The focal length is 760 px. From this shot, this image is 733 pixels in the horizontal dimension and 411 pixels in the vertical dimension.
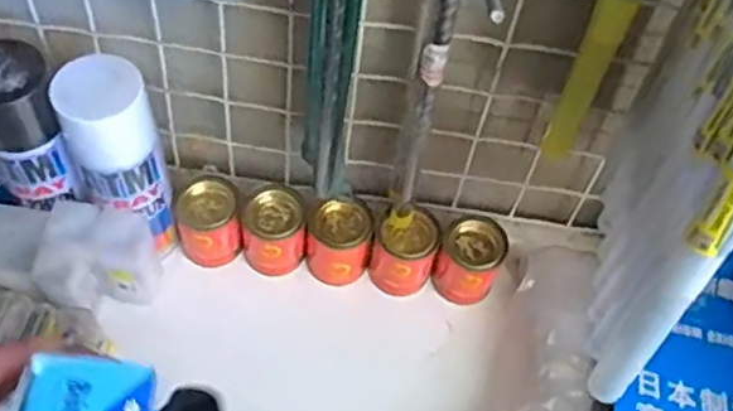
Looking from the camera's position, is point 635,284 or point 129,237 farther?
point 129,237

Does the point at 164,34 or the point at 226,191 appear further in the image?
the point at 226,191

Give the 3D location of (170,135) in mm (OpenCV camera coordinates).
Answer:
(-172, -62, 666)

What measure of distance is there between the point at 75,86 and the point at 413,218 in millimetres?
284

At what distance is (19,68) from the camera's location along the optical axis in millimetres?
526

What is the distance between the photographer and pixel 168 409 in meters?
0.388

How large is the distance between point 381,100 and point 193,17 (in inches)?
6.20

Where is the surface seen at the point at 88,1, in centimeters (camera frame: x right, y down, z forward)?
(-20.4, -15.0, 55.6)

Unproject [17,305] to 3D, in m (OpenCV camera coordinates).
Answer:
(-0.271, 0.078, 0.585)

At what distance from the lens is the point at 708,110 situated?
369 mm

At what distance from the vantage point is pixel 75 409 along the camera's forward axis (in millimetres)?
316

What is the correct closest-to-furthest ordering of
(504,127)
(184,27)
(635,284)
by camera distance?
(635,284) < (184,27) < (504,127)

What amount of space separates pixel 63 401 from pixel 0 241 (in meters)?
0.313

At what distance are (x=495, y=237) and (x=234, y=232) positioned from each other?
22.4 centimetres

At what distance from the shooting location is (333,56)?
0.486 m

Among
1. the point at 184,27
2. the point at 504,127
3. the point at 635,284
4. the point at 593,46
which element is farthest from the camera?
the point at 504,127

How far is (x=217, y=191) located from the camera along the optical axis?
642 millimetres

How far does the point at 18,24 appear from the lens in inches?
22.87

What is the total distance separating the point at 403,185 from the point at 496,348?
0.165 metres

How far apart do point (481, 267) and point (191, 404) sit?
0.310 meters

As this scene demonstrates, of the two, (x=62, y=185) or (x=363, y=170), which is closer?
(x=62, y=185)

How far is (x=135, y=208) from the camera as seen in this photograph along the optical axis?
23.56 inches

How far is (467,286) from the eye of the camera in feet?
2.133
